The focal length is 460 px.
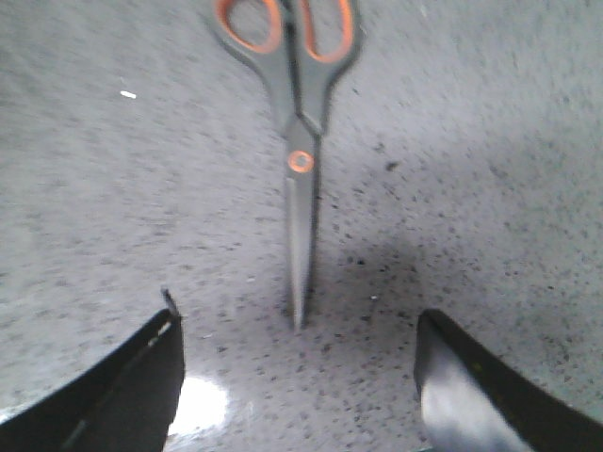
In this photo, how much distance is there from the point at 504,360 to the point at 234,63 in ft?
0.670

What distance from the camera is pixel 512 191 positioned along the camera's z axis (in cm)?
24.0

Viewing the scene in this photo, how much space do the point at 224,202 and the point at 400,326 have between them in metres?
0.106

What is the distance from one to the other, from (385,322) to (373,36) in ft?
0.514

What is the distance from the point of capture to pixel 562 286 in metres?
0.230

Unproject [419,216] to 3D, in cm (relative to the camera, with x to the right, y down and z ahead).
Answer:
(5.8, 0.0, 23.5)

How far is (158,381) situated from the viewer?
9.6 cm

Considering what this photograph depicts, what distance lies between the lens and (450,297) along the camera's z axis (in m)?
0.227

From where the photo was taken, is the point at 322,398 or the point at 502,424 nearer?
the point at 502,424

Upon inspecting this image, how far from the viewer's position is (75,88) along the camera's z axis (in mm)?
244

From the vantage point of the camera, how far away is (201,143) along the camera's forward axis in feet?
0.786

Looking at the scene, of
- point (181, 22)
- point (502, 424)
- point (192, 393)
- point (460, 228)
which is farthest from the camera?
point (181, 22)

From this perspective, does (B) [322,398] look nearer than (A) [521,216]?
Yes

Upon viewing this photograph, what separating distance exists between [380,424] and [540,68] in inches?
8.16

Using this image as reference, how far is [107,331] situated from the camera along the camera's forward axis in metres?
0.216

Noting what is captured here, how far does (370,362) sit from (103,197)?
0.503ft

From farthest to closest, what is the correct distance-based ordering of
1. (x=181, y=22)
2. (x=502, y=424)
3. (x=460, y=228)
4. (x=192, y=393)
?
(x=181, y=22) → (x=460, y=228) → (x=192, y=393) → (x=502, y=424)

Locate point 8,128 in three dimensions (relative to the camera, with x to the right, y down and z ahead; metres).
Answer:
(-0.151, -0.045, 0.237)

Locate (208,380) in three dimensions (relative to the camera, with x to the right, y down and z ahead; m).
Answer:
(-0.044, 0.076, 0.213)

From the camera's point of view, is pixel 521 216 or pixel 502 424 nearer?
pixel 502 424

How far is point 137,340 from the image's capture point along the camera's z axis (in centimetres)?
9.6

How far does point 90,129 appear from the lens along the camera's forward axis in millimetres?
239

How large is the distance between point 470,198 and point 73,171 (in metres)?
0.202
